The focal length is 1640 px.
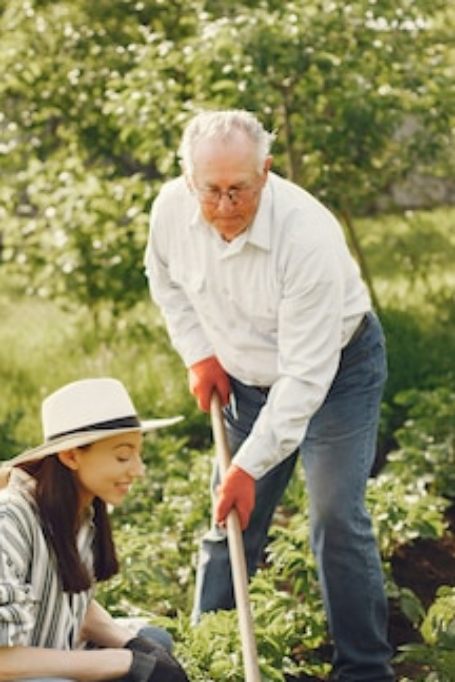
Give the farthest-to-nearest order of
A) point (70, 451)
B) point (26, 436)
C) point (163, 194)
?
point (26, 436) > point (163, 194) > point (70, 451)

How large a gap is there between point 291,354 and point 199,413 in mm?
3364

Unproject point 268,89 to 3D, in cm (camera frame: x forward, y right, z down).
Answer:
(755, 19, -114)

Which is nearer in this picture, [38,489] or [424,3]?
[38,489]

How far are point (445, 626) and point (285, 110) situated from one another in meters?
4.05

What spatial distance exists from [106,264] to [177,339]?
3378mm

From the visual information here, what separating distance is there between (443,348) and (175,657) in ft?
13.8

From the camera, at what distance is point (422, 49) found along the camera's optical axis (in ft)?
28.4

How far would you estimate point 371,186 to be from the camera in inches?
340

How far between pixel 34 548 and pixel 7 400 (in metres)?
4.62

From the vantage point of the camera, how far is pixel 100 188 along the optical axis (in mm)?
8251

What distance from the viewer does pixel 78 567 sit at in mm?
4028

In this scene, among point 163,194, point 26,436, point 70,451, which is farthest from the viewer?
point 26,436

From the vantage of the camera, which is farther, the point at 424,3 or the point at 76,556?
the point at 424,3

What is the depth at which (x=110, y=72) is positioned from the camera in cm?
903

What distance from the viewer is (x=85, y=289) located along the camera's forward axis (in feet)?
27.8

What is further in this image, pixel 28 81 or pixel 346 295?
pixel 28 81

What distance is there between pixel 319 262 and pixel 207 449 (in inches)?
124

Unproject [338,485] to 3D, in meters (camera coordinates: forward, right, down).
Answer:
(4.59, 0.31, 0.40)

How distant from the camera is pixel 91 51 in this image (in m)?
9.22

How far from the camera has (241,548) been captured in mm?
4247

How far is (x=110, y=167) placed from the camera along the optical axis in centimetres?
891

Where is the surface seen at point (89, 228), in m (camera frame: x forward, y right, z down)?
(8.26, -0.69, -0.56)
